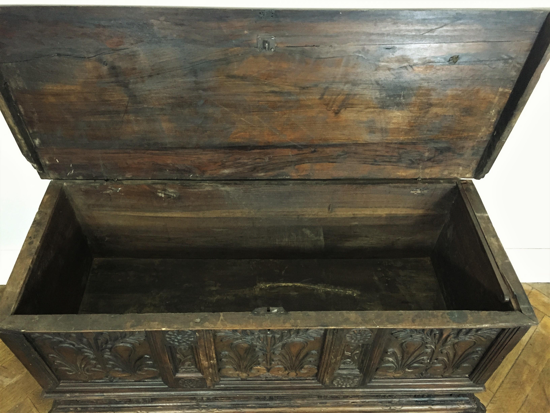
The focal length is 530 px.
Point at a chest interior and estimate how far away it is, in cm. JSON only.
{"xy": [263, 250], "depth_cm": 188.1}
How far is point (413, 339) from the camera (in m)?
1.396
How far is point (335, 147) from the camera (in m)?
1.587
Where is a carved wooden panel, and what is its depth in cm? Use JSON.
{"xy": [97, 356], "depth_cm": 141.3}
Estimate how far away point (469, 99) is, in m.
1.484
